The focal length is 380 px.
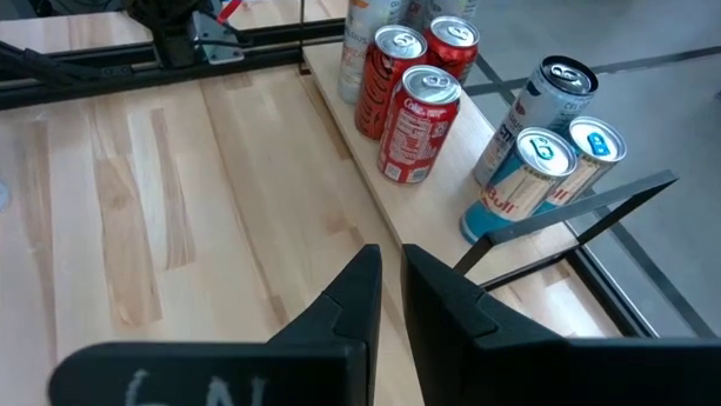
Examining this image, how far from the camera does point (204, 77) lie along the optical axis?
0.550m

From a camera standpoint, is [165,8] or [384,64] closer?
[384,64]

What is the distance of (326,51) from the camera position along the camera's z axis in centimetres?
55.6

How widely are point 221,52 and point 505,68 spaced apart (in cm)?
190.4

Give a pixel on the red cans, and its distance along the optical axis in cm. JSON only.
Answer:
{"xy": [416, 122], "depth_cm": 35.8}

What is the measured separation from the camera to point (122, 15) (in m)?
0.601

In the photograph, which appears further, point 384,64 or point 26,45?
point 26,45

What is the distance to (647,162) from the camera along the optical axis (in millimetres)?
1823

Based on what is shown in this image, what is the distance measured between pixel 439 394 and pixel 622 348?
47 mm

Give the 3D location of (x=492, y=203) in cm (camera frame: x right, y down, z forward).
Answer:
(12.2, 0.0, 35.5)

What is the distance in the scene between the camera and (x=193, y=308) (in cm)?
37.7

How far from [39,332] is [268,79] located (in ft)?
1.335

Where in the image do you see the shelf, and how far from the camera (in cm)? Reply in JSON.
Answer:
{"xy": [434, 213], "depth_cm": 42.7}

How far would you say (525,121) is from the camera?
1.200 ft

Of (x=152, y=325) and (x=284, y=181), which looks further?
(x=284, y=181)

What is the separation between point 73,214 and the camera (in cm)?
41.1

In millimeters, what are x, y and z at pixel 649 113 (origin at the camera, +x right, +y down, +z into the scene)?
(1567, -484, 2046)

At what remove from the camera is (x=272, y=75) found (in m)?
0.576

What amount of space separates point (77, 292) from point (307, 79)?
0.399 meters
